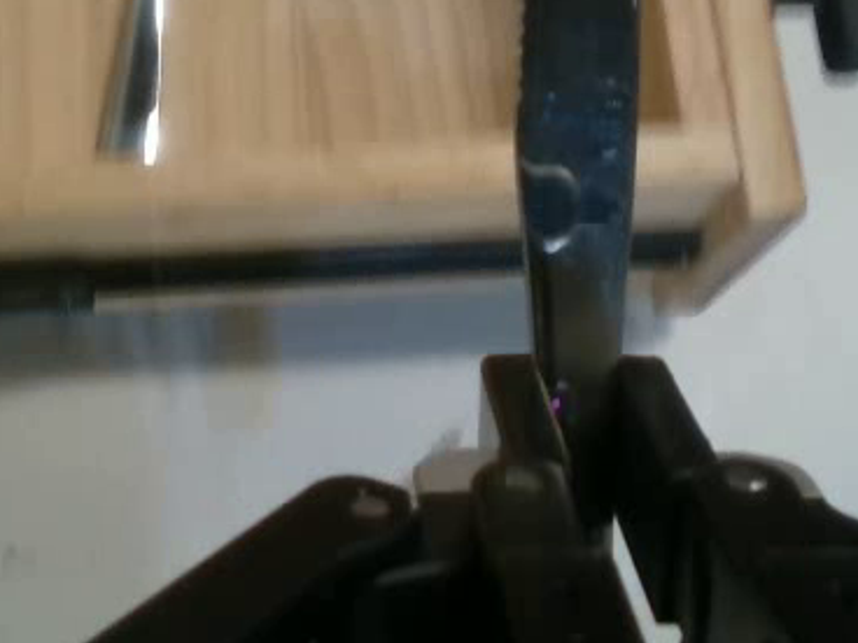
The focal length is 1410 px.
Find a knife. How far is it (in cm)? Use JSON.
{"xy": [581, 19], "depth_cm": 17.3}
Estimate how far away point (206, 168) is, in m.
0.401
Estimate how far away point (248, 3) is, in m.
0.509
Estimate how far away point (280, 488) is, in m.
0.451
